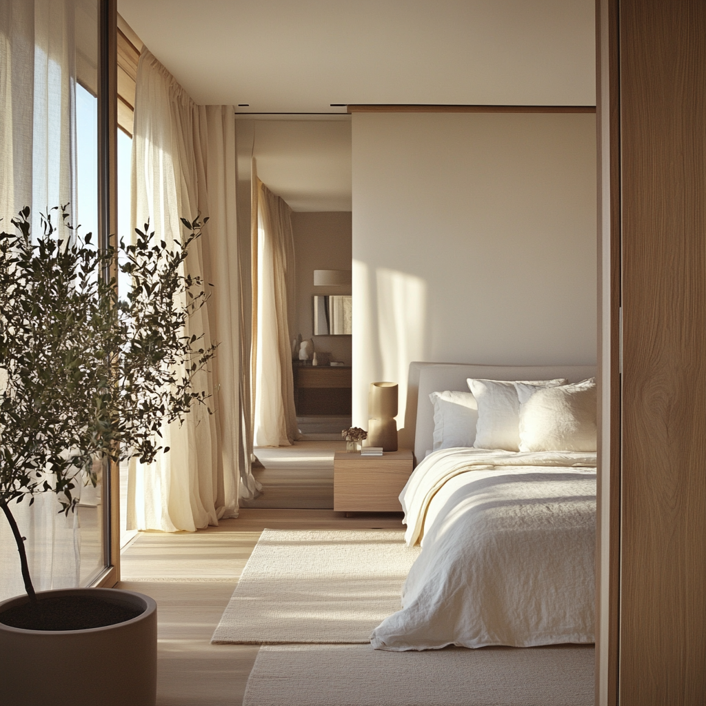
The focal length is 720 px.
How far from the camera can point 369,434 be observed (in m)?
4.79

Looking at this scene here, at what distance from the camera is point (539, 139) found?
498 cm

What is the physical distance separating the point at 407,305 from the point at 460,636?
2686 millimetres

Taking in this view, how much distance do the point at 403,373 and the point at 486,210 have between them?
1267 millimetres

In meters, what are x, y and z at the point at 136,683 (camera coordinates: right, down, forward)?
(-0.58, 0.88, 1.93)

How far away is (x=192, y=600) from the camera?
10.8ft

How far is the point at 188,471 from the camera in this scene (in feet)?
14.1

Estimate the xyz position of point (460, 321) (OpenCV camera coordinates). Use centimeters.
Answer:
(75, -22, 501)

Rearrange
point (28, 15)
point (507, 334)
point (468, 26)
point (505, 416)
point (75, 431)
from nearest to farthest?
point (75, 431), point (28, 15), point (468, 26), point (505, 416), point (507, 334)

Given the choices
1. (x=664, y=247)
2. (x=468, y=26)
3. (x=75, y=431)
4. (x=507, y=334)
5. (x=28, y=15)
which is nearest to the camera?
(x=664, y=247)

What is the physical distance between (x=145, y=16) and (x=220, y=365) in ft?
7.23

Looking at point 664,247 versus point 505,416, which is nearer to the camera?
point 664,247

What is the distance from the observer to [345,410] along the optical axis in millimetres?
5137

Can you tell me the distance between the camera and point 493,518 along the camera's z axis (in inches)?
114

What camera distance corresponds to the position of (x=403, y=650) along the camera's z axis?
2.71m

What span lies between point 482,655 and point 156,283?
5.90ft

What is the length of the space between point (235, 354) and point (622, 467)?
3573mm

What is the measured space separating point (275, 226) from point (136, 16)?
1884 mm

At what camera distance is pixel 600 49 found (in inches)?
67.9

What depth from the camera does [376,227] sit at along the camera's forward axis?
4996mm

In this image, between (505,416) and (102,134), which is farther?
(505,416)

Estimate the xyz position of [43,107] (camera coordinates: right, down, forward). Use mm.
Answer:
(-1051, -833, 2453)

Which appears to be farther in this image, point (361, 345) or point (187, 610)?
point (361, 345)
